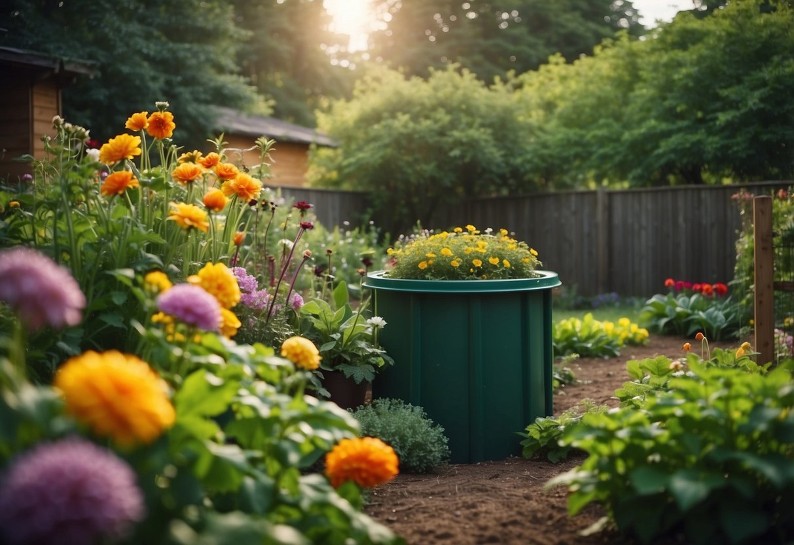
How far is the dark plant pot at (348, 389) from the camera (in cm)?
350.2
